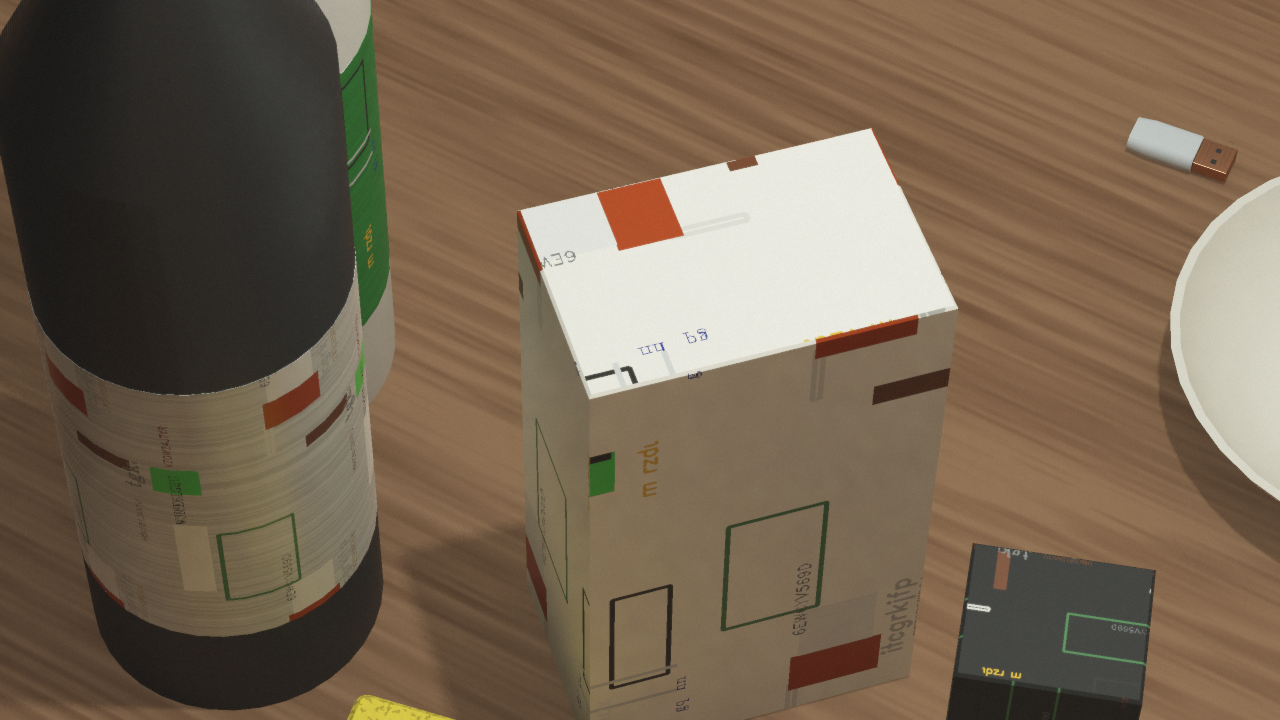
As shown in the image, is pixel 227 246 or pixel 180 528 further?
pixel 180 528

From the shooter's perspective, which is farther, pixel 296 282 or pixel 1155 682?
pixel 1155 682

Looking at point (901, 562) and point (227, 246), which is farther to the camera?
point (901, 562)

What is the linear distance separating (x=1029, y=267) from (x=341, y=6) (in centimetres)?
28.3

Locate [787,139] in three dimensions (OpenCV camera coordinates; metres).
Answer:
(0.050, -0.074, 1.170)

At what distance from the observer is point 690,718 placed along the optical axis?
101.9cm

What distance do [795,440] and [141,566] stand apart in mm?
193

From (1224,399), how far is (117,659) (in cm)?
35.1

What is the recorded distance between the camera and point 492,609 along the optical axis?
105.3cm

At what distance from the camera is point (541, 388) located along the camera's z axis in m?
0.947

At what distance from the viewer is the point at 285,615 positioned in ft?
3.275

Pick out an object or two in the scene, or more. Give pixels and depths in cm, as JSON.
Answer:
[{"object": "box", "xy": [731, 432], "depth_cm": 91.1}]

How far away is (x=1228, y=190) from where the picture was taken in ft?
3.800

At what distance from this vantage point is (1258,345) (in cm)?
110.9

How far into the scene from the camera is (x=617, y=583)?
951 millimetres

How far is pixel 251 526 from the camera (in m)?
0.959

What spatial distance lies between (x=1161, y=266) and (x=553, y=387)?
0.288 m

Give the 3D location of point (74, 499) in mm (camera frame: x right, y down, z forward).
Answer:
(-161, 40, 987)
